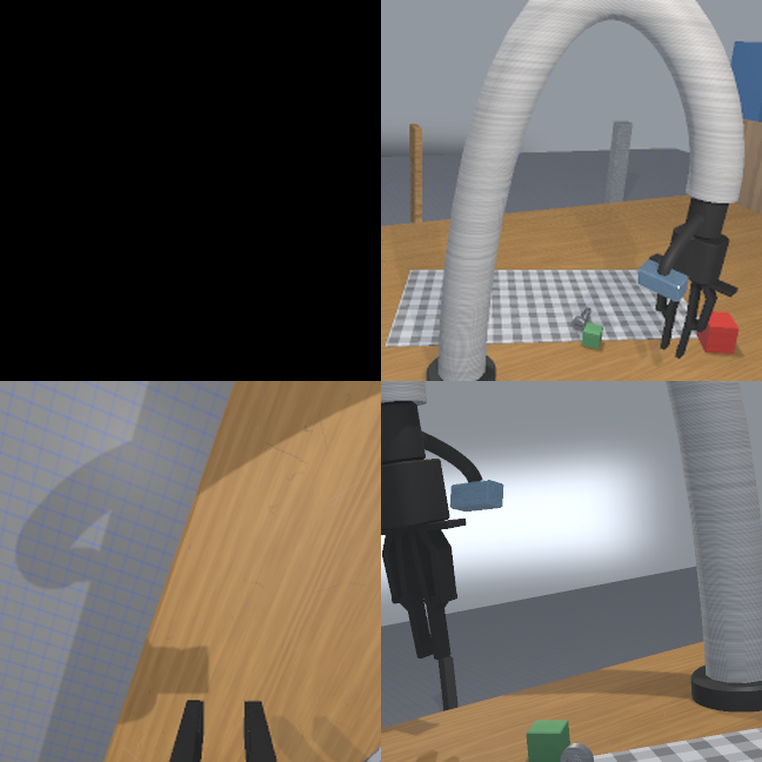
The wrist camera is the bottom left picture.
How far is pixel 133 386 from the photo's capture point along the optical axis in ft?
3.024

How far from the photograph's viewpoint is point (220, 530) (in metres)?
0.186

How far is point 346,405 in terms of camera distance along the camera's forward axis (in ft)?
0.570

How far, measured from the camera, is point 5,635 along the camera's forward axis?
3.402ft

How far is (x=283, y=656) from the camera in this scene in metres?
0.194

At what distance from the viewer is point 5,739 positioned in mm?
1090

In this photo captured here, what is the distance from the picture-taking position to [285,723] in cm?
20.1
